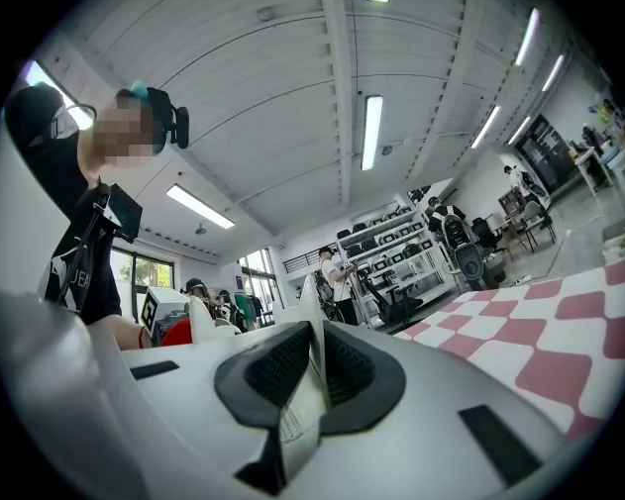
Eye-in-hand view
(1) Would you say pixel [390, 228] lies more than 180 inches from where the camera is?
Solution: no
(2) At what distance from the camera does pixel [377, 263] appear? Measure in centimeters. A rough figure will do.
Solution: 280 centimeters
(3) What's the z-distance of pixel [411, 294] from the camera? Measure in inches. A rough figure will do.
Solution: 127 inches
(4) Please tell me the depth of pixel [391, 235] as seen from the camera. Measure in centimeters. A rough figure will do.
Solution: 289 centimeters
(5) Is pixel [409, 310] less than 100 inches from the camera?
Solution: yes
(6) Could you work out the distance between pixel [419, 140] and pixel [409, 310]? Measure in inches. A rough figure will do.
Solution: 129 inches
